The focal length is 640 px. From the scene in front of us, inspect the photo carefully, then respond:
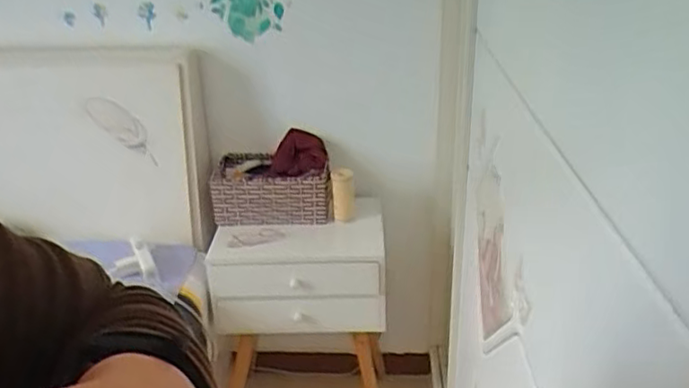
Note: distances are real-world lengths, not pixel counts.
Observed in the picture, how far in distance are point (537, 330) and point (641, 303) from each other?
0.227 m

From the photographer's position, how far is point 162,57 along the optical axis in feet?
4.624

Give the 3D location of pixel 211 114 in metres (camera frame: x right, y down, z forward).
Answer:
(-0.316, -0.188, 1.519)

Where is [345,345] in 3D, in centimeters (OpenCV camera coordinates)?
(0.4, 43.9, 186.1)

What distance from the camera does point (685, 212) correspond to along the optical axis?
1153 millimetres

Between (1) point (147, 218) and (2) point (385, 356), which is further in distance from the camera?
(2) point (385, 356)

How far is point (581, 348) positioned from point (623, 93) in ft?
1.395

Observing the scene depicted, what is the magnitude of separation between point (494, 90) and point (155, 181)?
0.888 meters

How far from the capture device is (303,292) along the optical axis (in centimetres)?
143.1

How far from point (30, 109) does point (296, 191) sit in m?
0.643

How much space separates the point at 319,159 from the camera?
1460 millimetres

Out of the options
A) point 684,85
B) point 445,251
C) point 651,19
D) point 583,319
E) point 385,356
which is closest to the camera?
point 651,19

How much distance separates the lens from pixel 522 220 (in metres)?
0.893

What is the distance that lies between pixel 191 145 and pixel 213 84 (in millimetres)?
148

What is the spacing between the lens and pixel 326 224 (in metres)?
1.490

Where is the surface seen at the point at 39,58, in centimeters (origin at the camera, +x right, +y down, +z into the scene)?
(-68.6, -30.4, 144.4)

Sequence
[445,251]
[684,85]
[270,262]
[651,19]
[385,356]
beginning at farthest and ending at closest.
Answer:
[385,356]
[445,251]
[270,262]
[684,85]
[651,19]

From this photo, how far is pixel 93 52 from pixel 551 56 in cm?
106.0

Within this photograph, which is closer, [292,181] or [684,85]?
[684,85]

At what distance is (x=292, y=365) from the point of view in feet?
6.214

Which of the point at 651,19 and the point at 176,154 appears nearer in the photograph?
the point at 651,19

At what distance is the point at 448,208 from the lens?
1429 mm

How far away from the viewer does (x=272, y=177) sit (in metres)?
1.445
